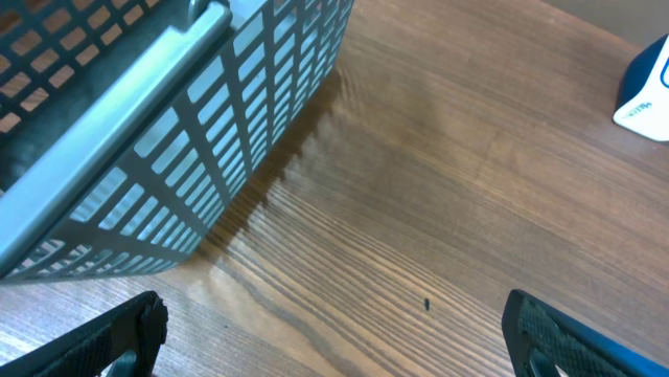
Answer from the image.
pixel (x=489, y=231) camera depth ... 410 millimetres
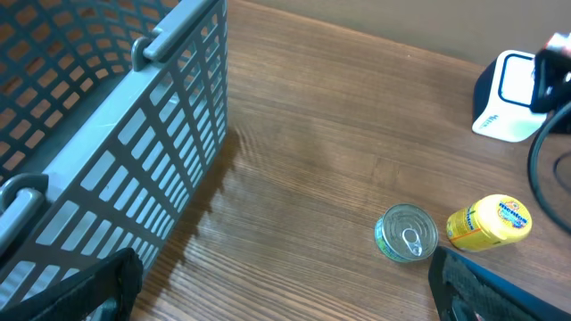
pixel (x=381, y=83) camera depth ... 539 millimetres
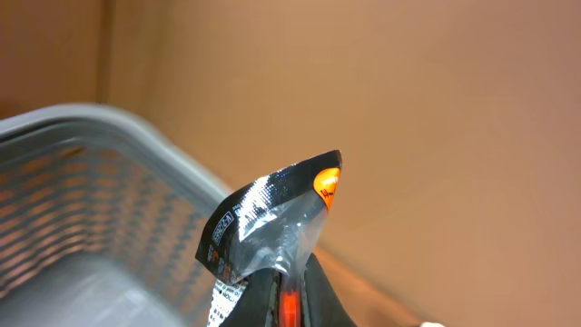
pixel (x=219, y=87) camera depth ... 593 millimetres
